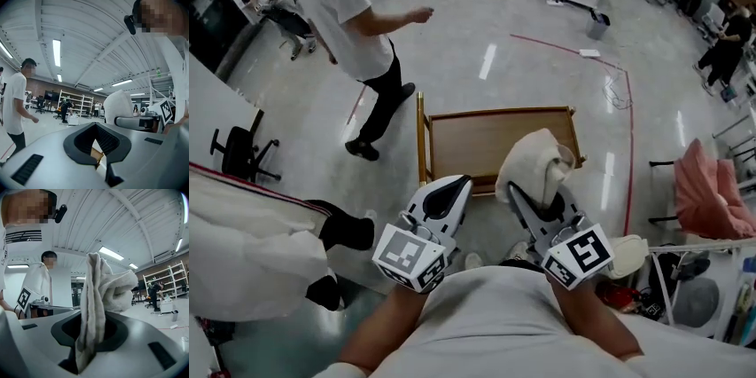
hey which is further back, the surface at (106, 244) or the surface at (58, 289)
The surface at (58, 289), by depth.

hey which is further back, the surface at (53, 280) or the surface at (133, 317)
The surface at (53, 280), by depth.

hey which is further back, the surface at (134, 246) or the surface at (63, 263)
The surface at (63, 263), by depth.

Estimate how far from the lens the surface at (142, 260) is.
Roughly 9.5 feet.

